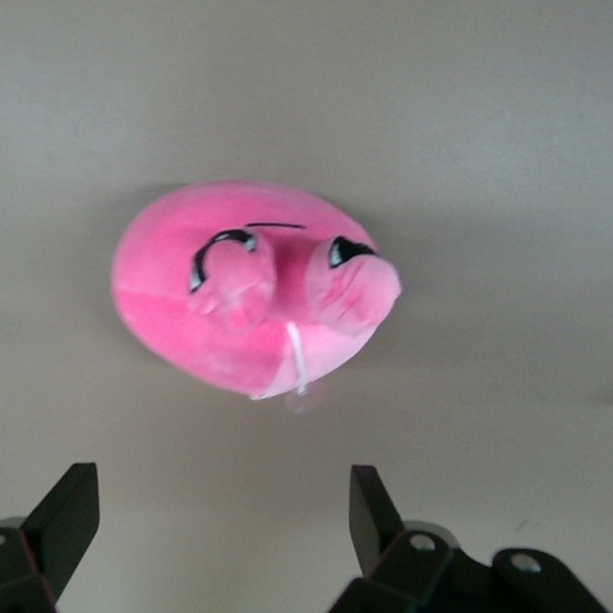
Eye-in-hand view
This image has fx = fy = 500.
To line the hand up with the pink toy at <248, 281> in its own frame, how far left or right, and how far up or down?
The gripper should go 0.7 centimetres to the right and 7.0 centimetres up.
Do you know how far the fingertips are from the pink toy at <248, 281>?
10.3 centimetres away.
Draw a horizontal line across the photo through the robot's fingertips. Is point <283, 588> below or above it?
Point <283, 588> appears below the robot's fingertips in the photo.
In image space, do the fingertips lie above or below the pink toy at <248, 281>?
The fingertips appear below the pink toy at <248, 281> in the picture.
